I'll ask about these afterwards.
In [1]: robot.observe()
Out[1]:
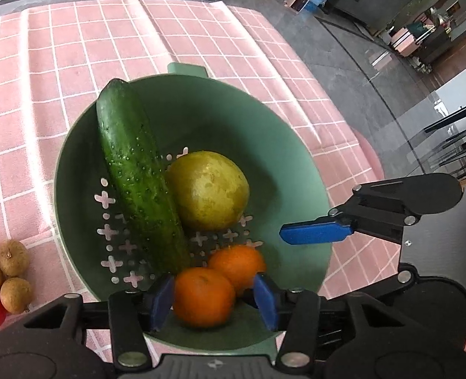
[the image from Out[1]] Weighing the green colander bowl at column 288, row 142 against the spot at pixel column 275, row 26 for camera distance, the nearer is the green colander bowl at column 288, row 142.
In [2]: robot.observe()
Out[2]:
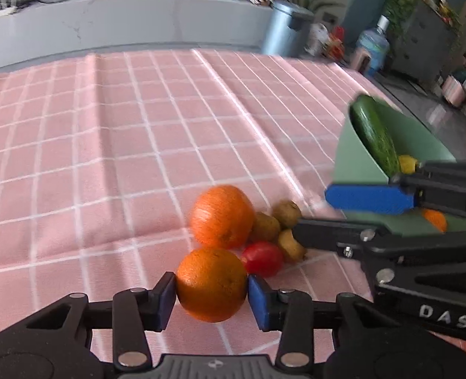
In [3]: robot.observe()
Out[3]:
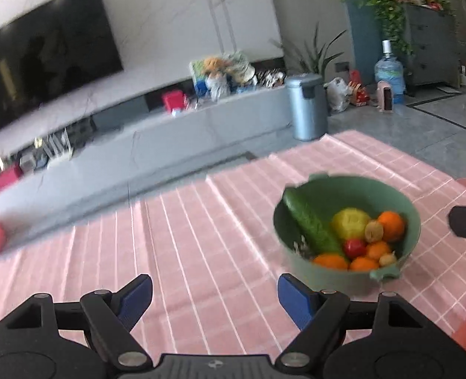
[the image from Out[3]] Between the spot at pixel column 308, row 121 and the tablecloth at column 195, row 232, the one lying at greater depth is the spot at pixel column 308, row 121.
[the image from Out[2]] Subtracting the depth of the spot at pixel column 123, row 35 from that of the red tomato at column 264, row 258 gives -109.0 cm.
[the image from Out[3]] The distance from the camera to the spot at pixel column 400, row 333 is 6.2 cm.
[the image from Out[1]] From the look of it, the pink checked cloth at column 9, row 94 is 19.4 cm from the camera.
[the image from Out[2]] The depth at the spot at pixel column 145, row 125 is 27.0 cm.
